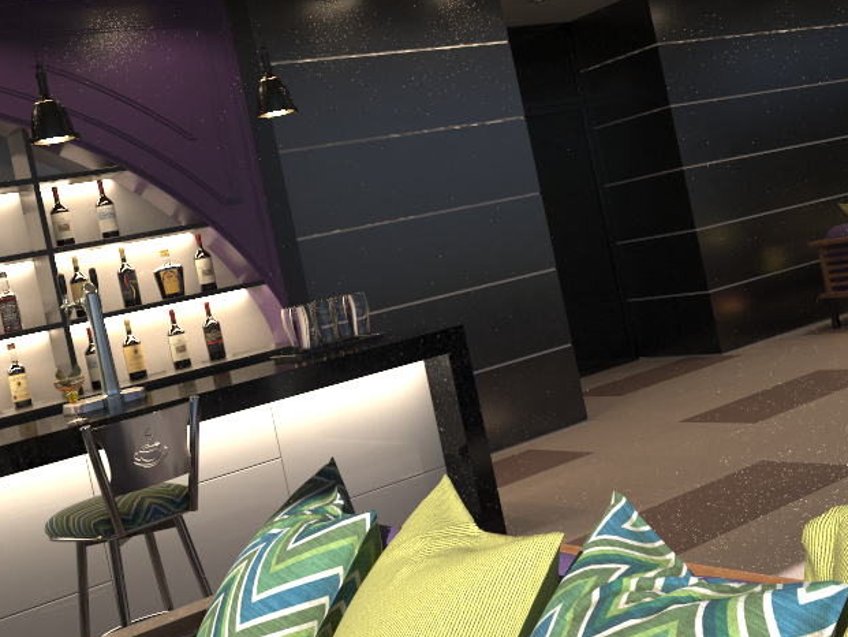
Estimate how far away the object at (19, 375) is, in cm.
560.2
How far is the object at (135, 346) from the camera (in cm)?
586.3
